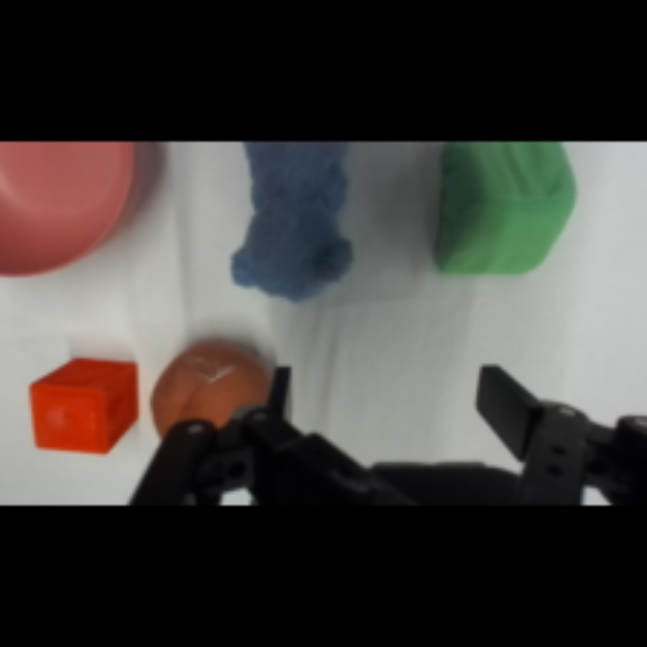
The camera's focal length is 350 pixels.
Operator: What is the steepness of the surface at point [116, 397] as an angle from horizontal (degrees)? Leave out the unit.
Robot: 87
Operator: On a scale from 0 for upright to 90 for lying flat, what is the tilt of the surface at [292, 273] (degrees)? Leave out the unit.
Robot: 75
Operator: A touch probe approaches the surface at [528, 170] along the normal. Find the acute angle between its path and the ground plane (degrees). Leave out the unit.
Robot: 56
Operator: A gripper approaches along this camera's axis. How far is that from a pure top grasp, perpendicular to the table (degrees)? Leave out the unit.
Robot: 15
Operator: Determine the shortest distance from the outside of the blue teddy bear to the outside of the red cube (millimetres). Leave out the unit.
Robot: 134
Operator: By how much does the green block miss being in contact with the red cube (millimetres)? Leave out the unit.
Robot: 258
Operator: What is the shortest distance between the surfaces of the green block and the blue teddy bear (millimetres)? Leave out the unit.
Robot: 69
